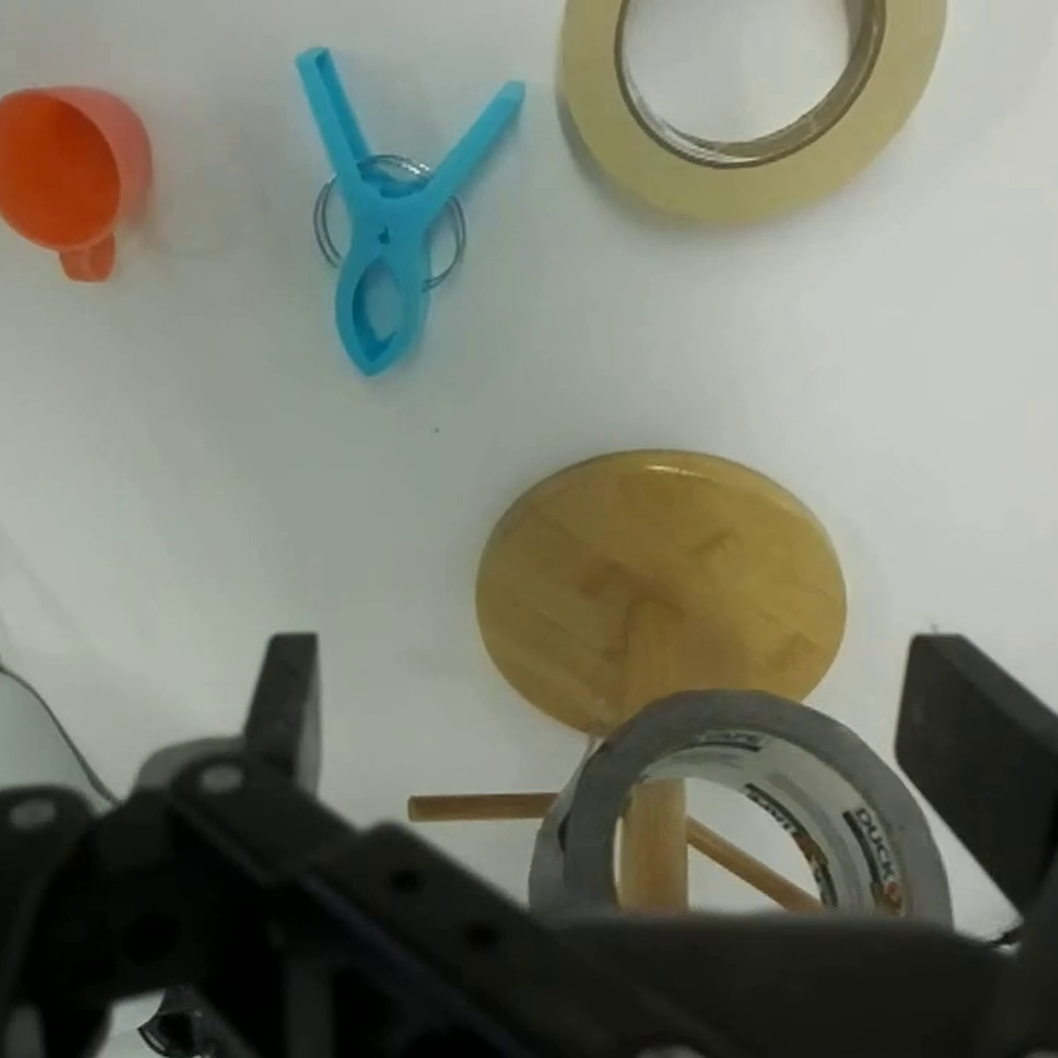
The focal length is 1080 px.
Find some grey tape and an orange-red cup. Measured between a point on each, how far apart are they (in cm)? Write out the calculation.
Grey tape: pixel (741, 739), depth ≈ 29.9 cm
Orange-red cup: pixel (62, 144), depth ≈ 41.0 cm
Difference across the image ≈ 30.3 cm
Depth difference = 41.0 - 29.9 = 11.1 cm
Distance = √(difference across the image² + depth difference²) = √(30.3² + 11.1²) = 32.3 cm
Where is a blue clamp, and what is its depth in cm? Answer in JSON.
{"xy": [396, 207], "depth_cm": 39.5}
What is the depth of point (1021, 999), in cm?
7.5
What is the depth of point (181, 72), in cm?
40.2
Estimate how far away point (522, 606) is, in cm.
48.8
